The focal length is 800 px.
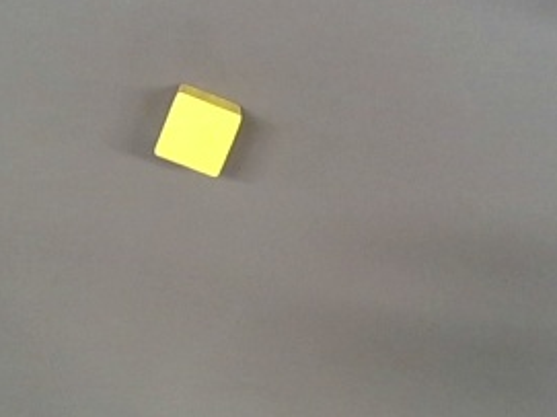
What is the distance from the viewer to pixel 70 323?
2.153ft

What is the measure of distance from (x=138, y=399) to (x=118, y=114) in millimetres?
244

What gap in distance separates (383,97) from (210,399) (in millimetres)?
290

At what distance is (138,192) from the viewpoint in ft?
2.058

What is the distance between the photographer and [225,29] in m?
0.595

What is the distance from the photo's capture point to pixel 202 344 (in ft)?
2.186

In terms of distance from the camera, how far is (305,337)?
26.30 inches

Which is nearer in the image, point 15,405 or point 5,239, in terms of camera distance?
point 5,239

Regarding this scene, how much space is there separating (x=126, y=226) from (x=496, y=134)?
0.301 meters

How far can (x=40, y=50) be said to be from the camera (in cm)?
59.3

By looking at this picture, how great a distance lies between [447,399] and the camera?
0.689 metres

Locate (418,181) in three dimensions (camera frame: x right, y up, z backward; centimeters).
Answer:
(11.0, 2.2, -63.5)

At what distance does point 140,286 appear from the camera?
2.132 ft

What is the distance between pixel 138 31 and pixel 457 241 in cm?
30.2

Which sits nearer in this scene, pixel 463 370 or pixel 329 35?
pixel 329 35

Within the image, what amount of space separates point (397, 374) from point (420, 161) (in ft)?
0.604

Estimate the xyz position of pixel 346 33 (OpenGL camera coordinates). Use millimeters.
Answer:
(51, 133, -600)

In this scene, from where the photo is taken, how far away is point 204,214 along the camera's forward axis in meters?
0.635

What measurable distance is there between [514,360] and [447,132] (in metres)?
0.206

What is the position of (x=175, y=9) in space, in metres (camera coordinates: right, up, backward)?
(-0.078, 0.150, -0.589)

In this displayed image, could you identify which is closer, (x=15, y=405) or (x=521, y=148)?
(x=521, y=148)
